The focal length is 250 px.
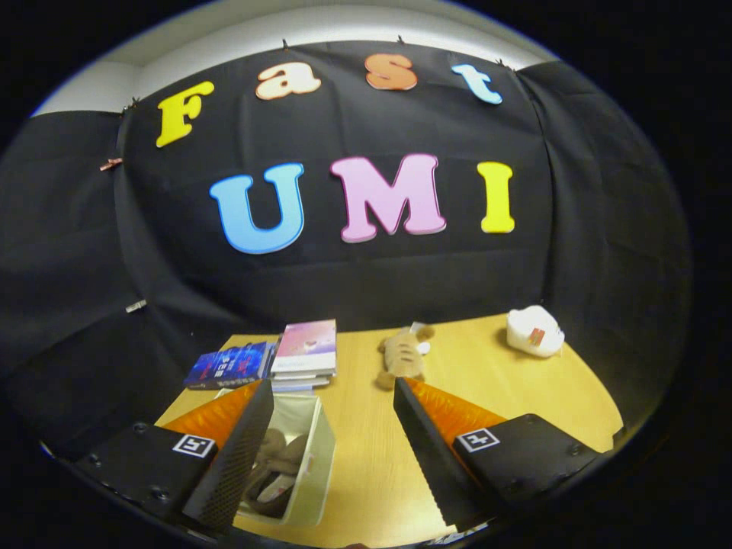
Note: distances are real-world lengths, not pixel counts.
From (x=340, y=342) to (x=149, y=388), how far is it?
33.02 inches

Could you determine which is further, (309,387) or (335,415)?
(309,387)

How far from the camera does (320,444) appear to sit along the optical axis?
28.2 cm

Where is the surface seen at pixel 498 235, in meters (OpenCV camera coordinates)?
(0.496, -0.166, 0.832)

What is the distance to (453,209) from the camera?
78.8 cm

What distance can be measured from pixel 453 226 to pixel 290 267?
574 millimetres

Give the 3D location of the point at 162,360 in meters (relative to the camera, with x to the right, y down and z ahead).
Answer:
(-0.860, 0.421, 0.747)

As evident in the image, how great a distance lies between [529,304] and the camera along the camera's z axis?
0.939 meters

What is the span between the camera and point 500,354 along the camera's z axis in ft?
1.971

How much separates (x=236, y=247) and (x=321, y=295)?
355 millimetres

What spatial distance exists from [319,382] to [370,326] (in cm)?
40.1

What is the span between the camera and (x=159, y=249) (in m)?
0.739

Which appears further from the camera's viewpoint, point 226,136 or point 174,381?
point 174,381

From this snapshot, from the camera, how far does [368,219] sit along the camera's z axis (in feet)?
2.549

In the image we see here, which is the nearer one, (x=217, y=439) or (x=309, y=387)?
(x=217, y=439)

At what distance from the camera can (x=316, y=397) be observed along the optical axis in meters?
0.327

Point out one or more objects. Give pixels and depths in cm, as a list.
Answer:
- wooden table (374, 465): 31.8 cm
- blue book (229, 366): 58.6 cm
- storage box (313, 465): 23.0 cm
- striped plush toy (402, 357): 56.7 cm

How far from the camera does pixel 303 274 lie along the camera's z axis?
82.2 cm
